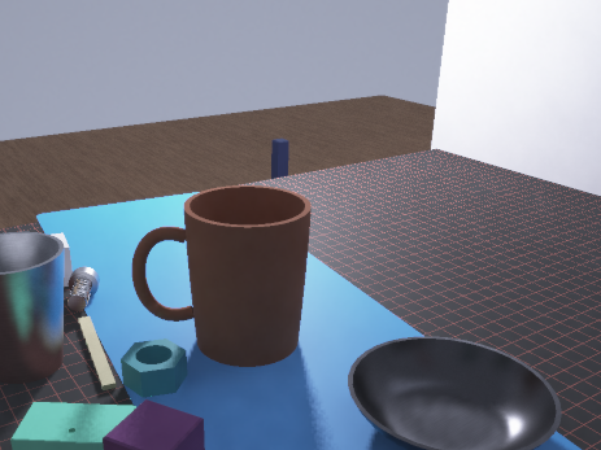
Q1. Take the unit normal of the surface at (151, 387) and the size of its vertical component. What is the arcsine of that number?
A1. 0 deg

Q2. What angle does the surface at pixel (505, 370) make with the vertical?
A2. 36 deg

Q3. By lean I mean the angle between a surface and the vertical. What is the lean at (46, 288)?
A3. 7 deg

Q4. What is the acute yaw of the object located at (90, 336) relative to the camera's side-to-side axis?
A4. 64 deg

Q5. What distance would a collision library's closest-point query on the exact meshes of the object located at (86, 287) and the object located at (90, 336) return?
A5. 0.8 cm

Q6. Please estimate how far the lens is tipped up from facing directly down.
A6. 69 deg

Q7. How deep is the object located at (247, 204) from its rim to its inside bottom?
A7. 10.6 cm

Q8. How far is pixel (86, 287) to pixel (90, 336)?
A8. 6.1 cm

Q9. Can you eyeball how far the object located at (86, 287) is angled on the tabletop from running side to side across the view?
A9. 82 deg

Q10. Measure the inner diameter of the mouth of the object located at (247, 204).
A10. 8.0 cm

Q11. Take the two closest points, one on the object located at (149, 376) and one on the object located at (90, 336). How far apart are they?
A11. 0.5 cm

